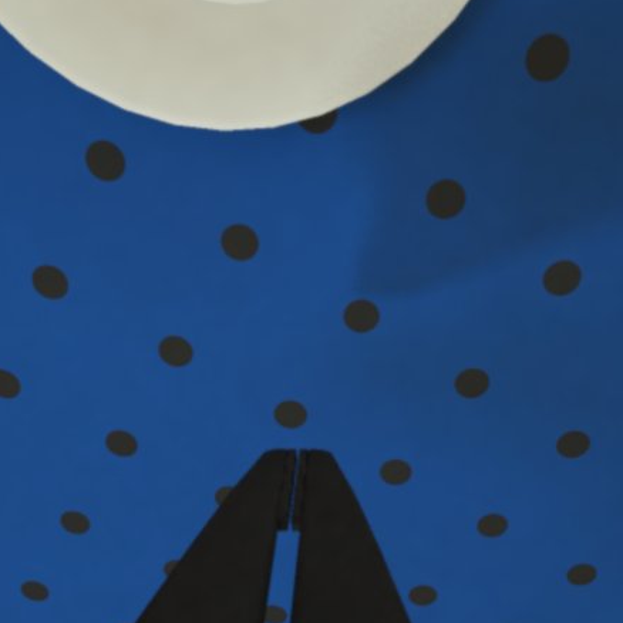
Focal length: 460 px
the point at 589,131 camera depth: 12.9 cm
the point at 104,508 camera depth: 20.3 cm
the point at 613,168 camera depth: 13.3 cm
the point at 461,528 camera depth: 19.3 cm
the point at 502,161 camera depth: 13.5 cm
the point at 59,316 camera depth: 16.9 cm
